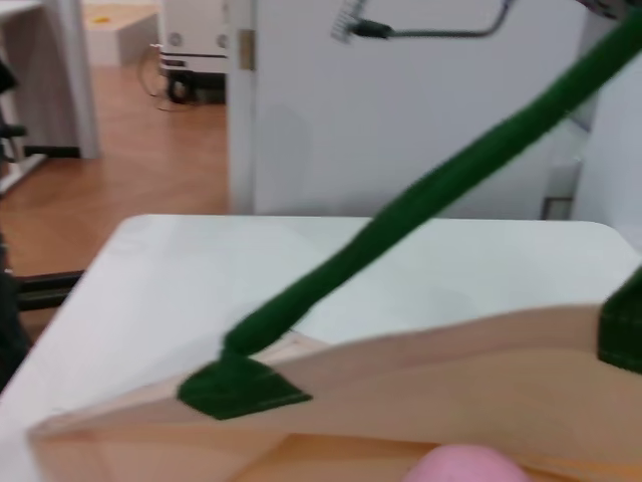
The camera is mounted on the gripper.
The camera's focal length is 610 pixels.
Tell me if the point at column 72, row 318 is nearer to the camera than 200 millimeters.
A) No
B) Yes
A
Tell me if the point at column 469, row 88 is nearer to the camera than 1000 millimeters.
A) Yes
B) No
A
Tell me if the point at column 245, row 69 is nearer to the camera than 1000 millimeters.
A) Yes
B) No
A
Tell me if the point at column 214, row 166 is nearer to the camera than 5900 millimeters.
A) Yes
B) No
A
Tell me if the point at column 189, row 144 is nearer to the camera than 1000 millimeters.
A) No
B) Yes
A
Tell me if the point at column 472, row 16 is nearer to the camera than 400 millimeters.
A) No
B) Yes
A
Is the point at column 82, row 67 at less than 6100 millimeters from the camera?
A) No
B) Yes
B
